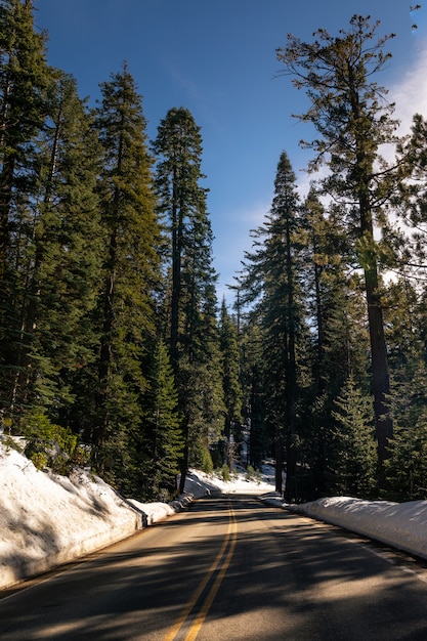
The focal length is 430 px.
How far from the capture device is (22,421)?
42.3 ft

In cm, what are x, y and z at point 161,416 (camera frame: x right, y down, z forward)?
(-318, 583, 2625)

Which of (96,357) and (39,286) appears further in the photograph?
(96,357)

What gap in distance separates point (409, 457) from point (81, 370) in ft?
44.4

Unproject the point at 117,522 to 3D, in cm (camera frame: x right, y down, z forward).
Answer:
(-288, 604, 1289)

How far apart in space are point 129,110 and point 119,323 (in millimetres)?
10390

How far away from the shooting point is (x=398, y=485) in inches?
619

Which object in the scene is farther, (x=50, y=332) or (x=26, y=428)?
(x=50, y=332)

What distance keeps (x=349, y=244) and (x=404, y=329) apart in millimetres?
4733

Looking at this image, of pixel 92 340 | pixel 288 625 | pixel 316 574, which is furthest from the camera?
pixel 92 340

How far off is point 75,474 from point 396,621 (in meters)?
10.5

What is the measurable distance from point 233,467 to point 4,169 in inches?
2549

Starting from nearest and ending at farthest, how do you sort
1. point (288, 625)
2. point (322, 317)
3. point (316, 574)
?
point (288, 625), point (316, 574), point (322, 317)

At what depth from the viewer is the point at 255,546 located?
10.2m

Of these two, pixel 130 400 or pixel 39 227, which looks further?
pixel 130 400

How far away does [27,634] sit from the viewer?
15.2 ft

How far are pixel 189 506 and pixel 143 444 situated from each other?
17.5 feet

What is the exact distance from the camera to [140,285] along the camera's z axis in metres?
20.4

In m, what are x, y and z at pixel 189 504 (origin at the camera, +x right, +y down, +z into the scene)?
(-1.60, 12.46, 29.23)

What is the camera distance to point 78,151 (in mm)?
16828

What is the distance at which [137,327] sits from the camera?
68.1 feet

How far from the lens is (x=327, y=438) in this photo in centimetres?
2889

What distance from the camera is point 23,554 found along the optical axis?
7551mm
